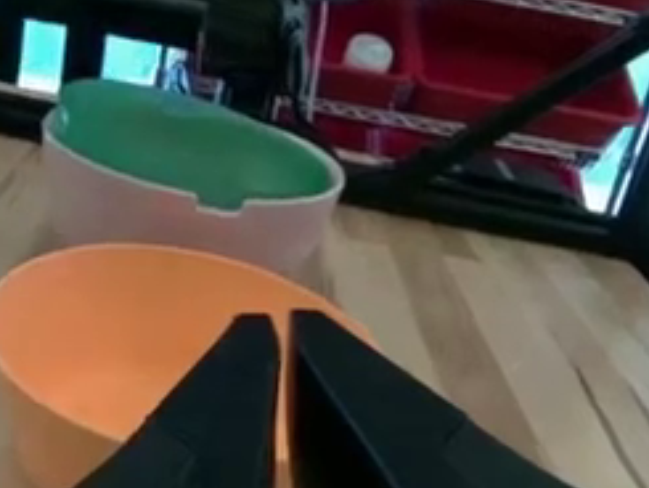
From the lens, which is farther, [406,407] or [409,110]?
[409,110]

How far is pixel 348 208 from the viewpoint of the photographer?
2.589 feet

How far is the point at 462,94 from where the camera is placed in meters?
1.097

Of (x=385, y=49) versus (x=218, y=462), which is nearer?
(x=218, y=462)

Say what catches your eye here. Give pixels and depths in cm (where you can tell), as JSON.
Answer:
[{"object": "white bowl", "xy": [173, 202]}, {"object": "orange bowl", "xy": [128, 348], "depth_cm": 42.0}]

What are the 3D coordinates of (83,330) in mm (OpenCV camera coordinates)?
(-116, 41, 401)

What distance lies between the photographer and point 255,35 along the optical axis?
691 mm

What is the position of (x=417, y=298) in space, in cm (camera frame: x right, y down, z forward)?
(6.3, 3.8, 63.6)

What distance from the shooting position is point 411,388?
83mm

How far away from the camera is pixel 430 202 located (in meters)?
0.815

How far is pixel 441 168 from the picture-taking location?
0.809 metres

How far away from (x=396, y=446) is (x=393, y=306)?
54.4 cm

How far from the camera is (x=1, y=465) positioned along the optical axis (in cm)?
34.8

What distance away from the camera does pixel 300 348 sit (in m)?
0.093

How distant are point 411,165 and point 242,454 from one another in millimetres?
752

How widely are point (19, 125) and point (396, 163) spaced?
35.0cm

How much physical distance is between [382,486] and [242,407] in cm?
1.6

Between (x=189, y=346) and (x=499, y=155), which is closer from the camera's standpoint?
(x=189, y=346)
